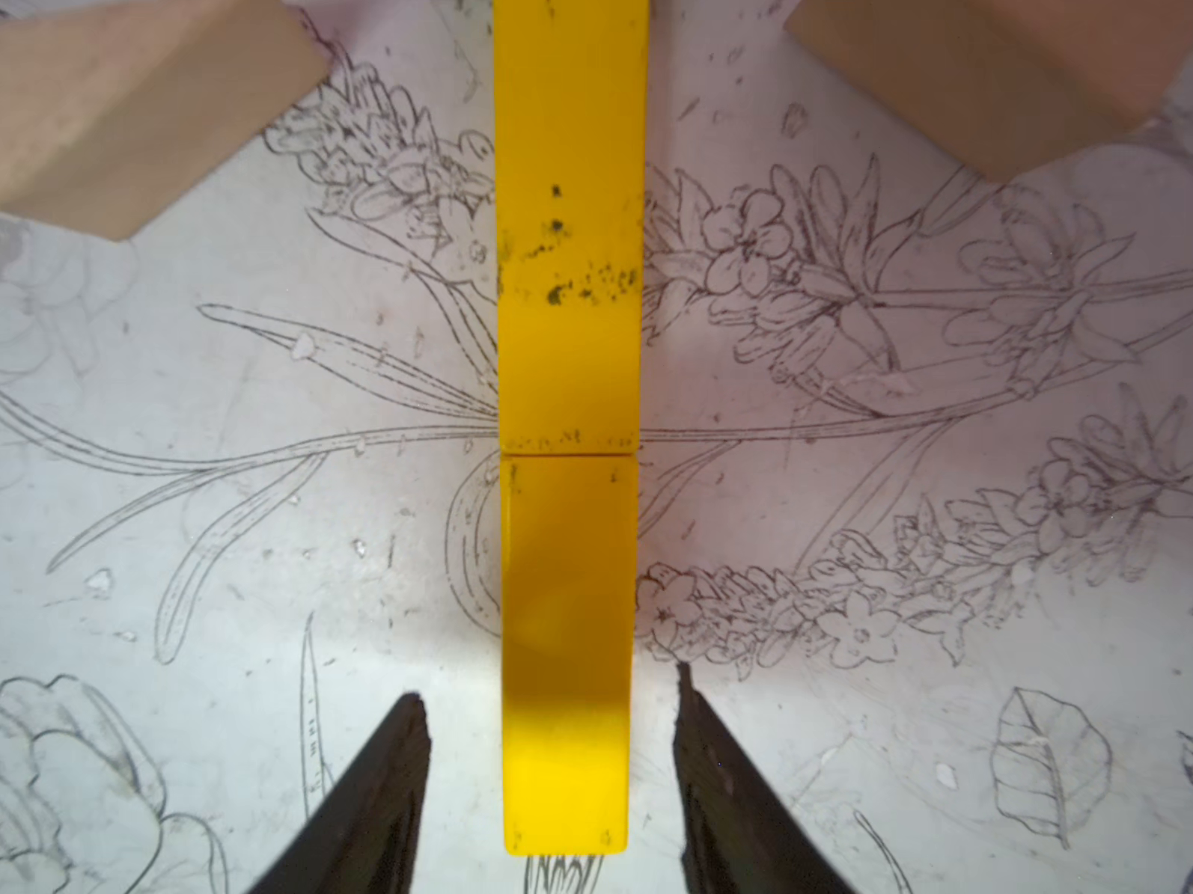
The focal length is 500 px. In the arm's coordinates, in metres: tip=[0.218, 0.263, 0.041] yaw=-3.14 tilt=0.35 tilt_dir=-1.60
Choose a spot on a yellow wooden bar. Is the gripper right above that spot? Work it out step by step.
Yellow wooden bar: at (569, 41)
Spot straight below the gripper: (553, 668)
Gap right in the image: about 0.002 m
Gap up in the image: about 0.120 m
Image right, in the arm's axes = (cos(yaw), sin(yaw)) = (cos(-3.14), sin(-3.14)) = (-1.000, -0.002)
Image up, in the arm's axes = (-sin(yaw), cos(yaw)) = (0.002, -1.000)
Move = gap right * image right + gap up * image up = 0.002 * (-1.000, -0.002) + 0.120 * (0.002, -1.000) = (-0.002, -0.120) m
Goal = tip + move = (0.218, 0.263) + (-0.002, -0.120) = (0.216, 0.143) m
Distance to move = sqrt((-0.002)^2 + (-0.120)^2) = 0.120 m
Lined up (within 0.02 m)? 0.120 >= 0.02, so no
